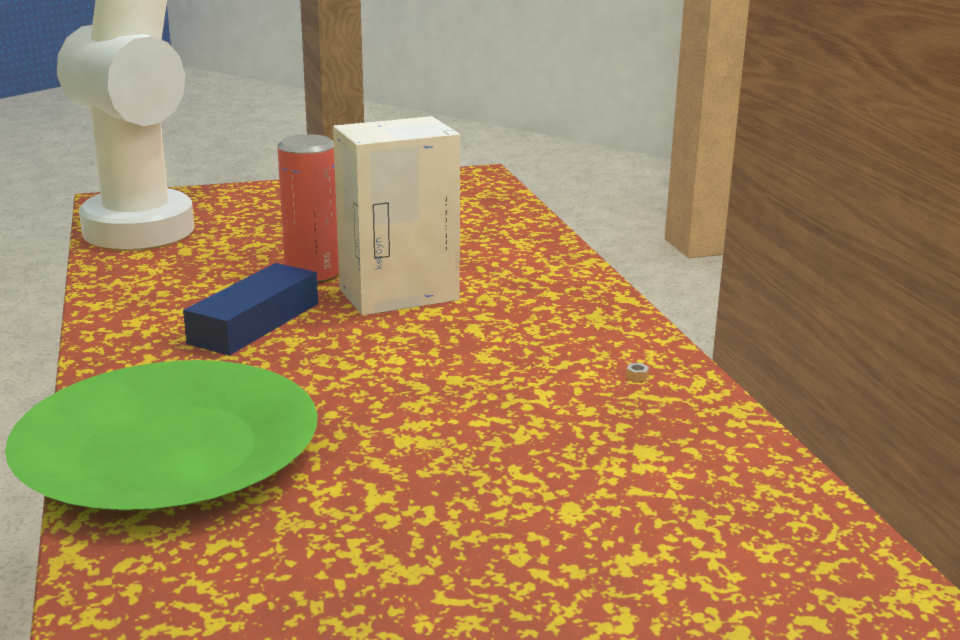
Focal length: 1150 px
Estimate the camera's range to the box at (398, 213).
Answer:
About 1.010 m
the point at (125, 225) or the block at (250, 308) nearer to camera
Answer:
The block at (250, 308)
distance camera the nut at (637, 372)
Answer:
About 0.918 m
